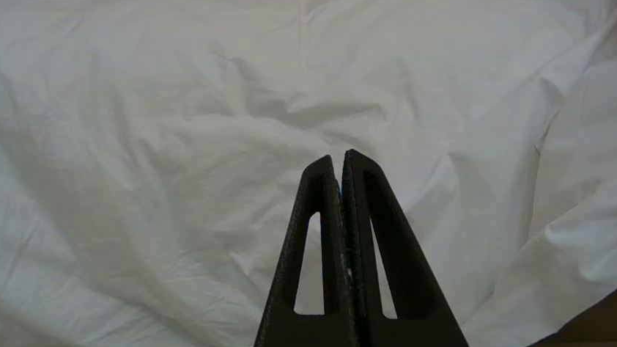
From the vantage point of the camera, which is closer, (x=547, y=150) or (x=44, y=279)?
(x=547, y=150)

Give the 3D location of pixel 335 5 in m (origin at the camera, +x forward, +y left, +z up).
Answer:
(0.596, -0.033, 0.206)

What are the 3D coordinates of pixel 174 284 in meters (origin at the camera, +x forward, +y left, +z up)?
(0.537, 0.153, -0.126)

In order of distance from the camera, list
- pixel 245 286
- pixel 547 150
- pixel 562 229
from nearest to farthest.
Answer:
pixel 562 229, pixel 547 150, pixel 245 286

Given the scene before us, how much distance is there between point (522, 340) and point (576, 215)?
121 millimetres

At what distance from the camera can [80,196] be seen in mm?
524

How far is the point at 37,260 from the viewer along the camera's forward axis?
554 millimetres

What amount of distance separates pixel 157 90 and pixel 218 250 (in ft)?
0.61

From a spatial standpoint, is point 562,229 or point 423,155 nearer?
point 562,229

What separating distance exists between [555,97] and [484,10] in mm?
152

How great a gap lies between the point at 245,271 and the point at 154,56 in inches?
10.17

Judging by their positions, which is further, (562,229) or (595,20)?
(595,20)

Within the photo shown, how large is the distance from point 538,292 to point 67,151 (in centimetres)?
48.6

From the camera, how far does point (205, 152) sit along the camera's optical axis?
511mm

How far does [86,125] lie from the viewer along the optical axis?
51.4 centimetres

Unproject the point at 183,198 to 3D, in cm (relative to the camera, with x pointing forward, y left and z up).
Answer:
(51.8, 13.6, -2.7)

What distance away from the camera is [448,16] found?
560 mm

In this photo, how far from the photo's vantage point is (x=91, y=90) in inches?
20.35

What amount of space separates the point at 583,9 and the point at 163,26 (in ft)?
1.57

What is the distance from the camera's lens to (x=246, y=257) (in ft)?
1.75

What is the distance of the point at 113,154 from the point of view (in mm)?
513

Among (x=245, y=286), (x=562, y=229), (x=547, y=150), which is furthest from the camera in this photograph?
(x=245, y=286)

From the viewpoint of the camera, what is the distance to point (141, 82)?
1.693 feet
